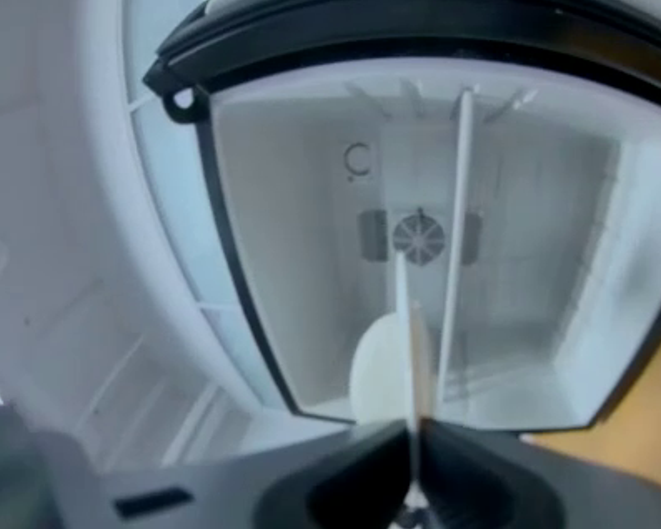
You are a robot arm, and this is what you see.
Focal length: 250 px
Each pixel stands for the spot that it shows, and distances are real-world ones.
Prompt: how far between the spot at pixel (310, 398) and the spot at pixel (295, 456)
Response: 288 mm

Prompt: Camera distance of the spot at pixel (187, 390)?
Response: 2327 mm

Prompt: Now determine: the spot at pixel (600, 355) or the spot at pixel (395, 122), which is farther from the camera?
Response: The spot at pixel (395, 122)

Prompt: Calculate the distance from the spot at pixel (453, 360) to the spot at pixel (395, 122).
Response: 360 mm

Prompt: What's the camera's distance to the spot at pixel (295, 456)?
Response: 65 mm

